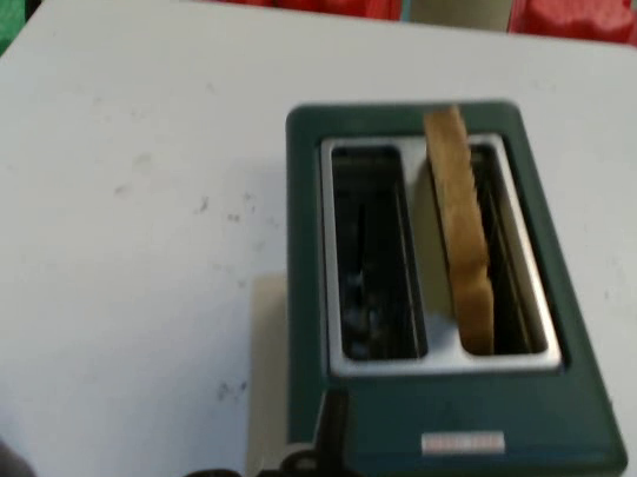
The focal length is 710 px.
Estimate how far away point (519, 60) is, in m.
0.70
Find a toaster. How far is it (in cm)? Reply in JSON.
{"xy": [565, 390], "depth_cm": 28.1}
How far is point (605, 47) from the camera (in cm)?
71.4
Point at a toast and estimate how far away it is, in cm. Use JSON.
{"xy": [459, 225], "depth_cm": 27.6}
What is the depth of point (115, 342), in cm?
48.7
